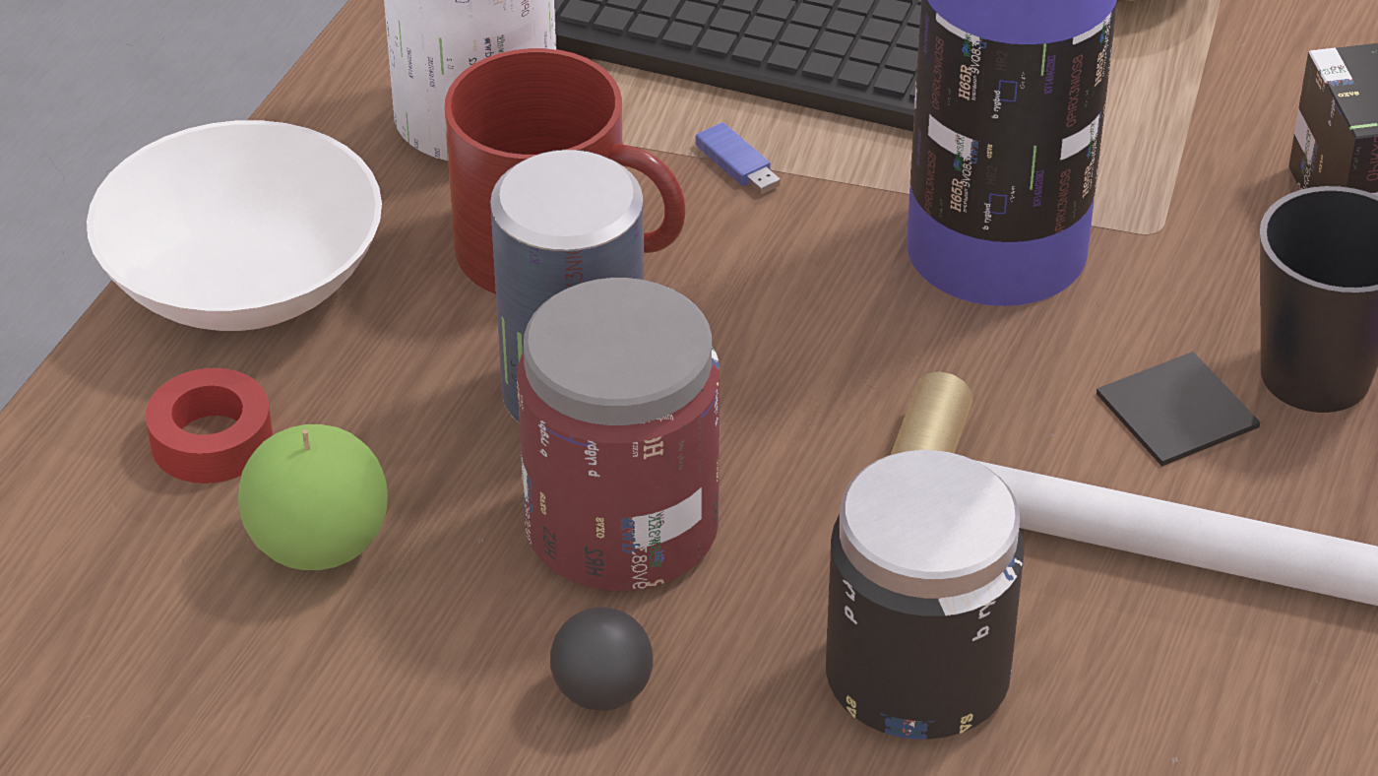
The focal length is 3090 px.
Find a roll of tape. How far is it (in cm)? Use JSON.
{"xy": [199, 403], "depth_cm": 140.8}
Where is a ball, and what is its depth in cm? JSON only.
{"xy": [601, 659], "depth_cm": 125.8}
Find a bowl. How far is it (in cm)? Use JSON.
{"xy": [234, 223], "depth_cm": 150.6}
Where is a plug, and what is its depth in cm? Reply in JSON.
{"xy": [737, 158], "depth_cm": 153.6}
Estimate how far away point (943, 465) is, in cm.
124.9
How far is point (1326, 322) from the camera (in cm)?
136.8
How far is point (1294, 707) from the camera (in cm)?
128.8
